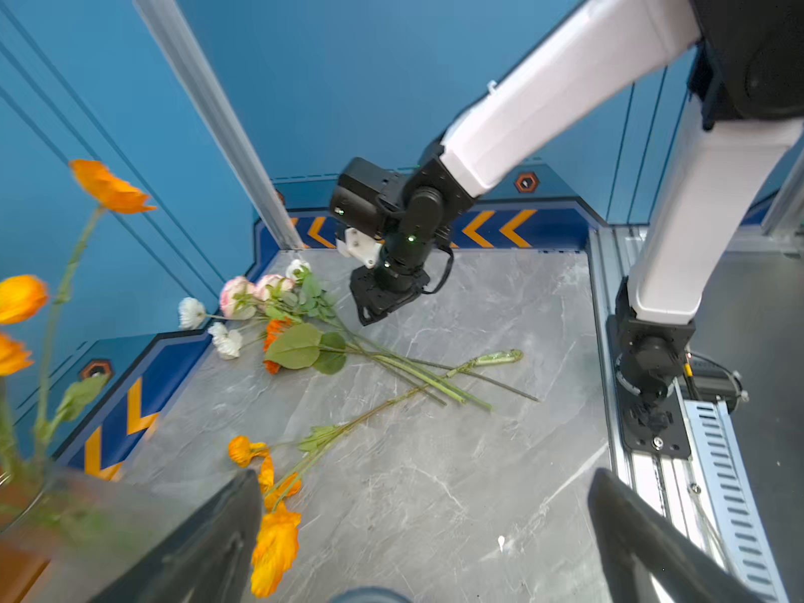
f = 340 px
### Must the end effector translate rightward to align with the orange flower at x=121, y=197? Reply YES or NO.
NO

### State the up/down offset of the orange flower at x=121, y=197 from the gripper's pointing line in the gripper frame. In centimeters, please. Round it. Leave out the unit. Positive means down.
-3

### lateral offset of the leafy orange bloom at x=275, y=554 from the gripper fingers, in centimeters? Round it. Leave out the unit. Positive means right.
-13

### Along the approach direction, how far must the gripper still advance to reach the orange flower at x=121, y=197, in centimeters? Round it. Leave out the unit.
24

### Estimate how much forward motion is left before the fingertips draw even with the leafy orange bloom at x=275, y=554. In centimeters, please. Round it. Leave out the unit.
12

